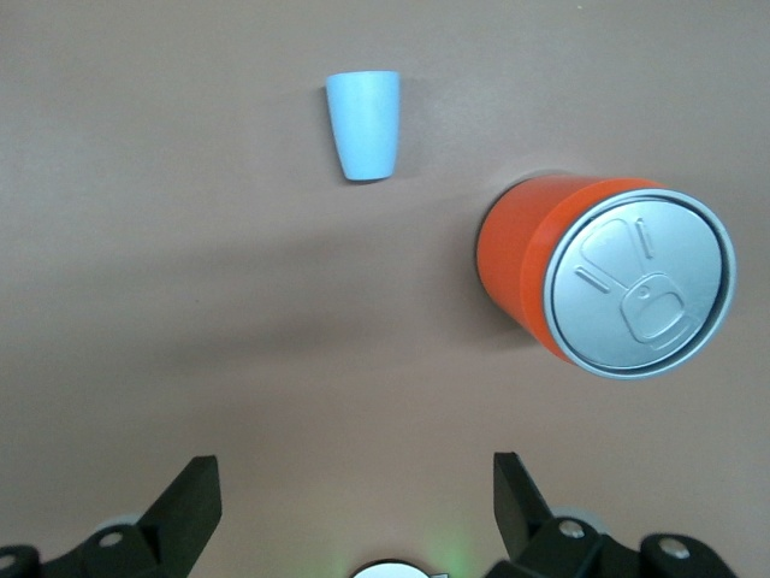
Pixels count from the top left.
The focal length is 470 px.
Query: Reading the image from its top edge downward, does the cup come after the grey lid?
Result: no
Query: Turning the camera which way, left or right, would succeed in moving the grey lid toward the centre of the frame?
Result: right
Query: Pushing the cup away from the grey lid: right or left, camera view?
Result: left
